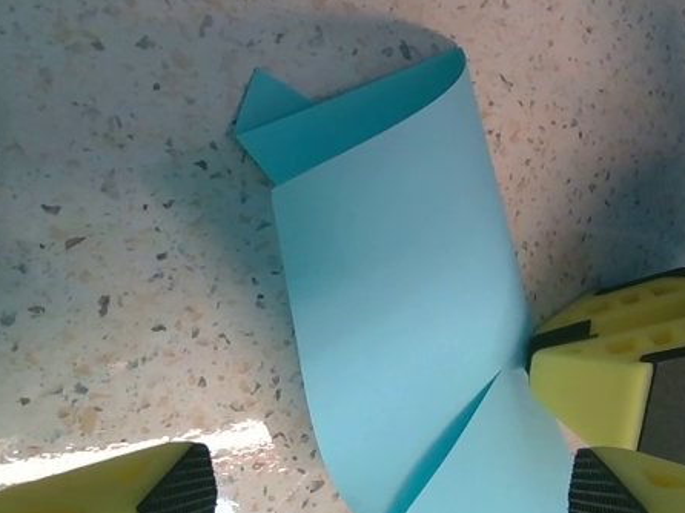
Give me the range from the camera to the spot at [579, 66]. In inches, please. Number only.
7.8

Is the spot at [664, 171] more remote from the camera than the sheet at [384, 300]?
yes

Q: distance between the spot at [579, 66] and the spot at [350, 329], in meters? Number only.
0.122

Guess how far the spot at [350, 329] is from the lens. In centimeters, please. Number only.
15.8

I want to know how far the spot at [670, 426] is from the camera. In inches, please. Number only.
6.2

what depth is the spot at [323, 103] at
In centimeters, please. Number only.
14.6

